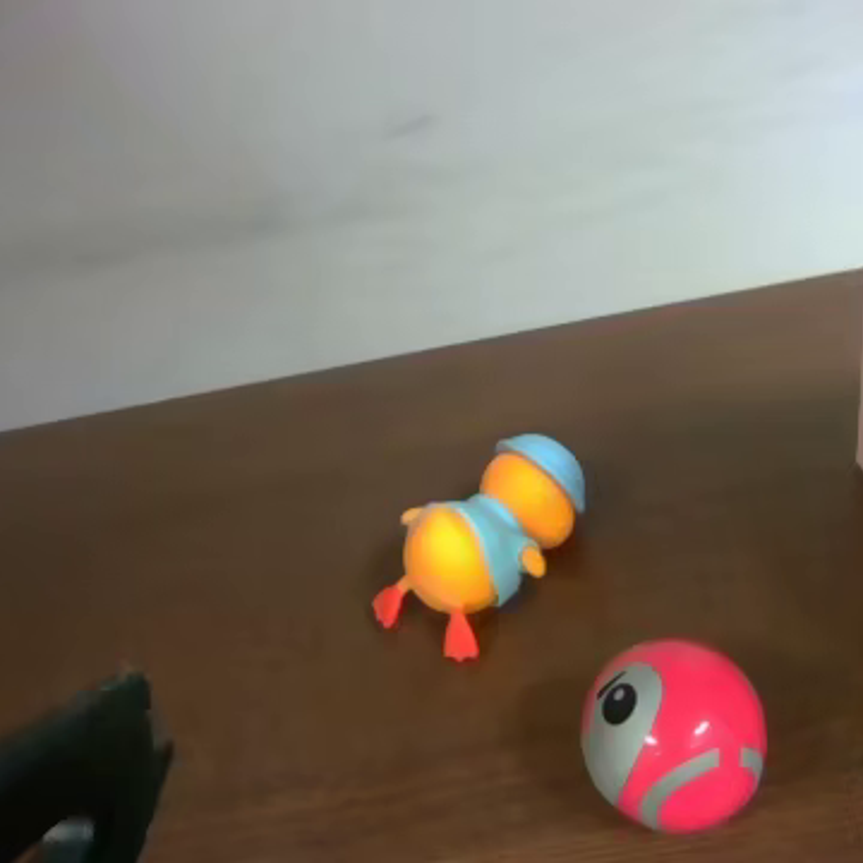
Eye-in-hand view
Would moving the gripper leftward in the image take it from the orange-and-blue duck toy toward the ball? no
If the ball were slid sideways to the nearer side edge of the photo, which edge would it reach, left or right? right
